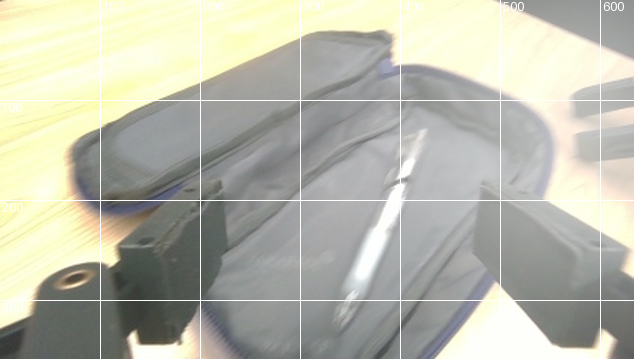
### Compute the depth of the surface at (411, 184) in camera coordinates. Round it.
20 centimetres

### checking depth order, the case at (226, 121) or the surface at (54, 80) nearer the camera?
The case at (226, 121)

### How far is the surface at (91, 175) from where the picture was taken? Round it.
17 centimetres

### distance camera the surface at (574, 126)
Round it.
27 centimetres

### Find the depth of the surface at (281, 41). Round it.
31 centimetres

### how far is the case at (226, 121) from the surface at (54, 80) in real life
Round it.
16 centimetres

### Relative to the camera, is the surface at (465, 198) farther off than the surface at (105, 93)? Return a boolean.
False

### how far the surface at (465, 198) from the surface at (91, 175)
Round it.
21 centimetres

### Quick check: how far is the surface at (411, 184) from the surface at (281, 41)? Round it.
19 centimetres

